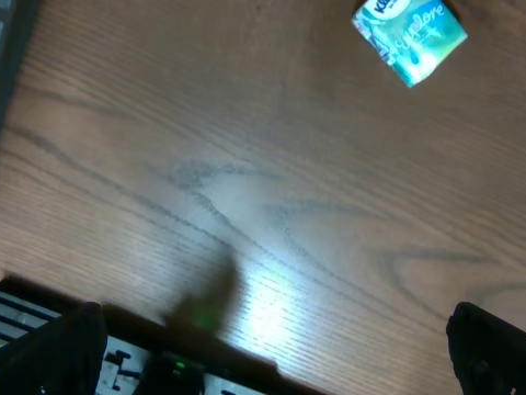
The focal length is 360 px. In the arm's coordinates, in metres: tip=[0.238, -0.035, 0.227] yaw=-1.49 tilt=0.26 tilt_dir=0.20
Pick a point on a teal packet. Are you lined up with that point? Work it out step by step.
Teal packet: at (413, 31)
Where the gripper would land: (279, 182)
Offset right in the picture ≈ 0.100 m
Offset up in the picture ≈ 0.123 m
Picture right, in the arm's axes = (cos(yaw), sin(yaw)) = (cos(-1.49), sin(-1.49)) = (0.081, -0.997)
Picture up, in the arm's axes = (-sin(yaw), cos(yaw)) = (0.997, 0.081)
Move = offset right × picture right + offset up × picture up = 0.100 × (0.081, -0.997) + 0.123 × (0.997, 0.081) = (0.131, -0.090) m
New position = tip + move = (0.238, -0.035) + (0.131, -0.090) = (0.369, -0.125) m
Length of the move = √(0.131² + (-0.090)²) = 0.159 m
Lined up (within 0.02 m)? 0.159 ≥ 0.02, so no
